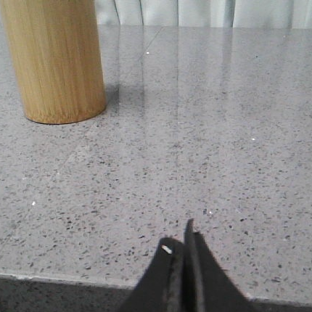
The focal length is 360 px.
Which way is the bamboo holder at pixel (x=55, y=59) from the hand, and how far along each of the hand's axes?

Shift 0.106 metres to the left, 0.049 metres up and 0.219 metres forward.

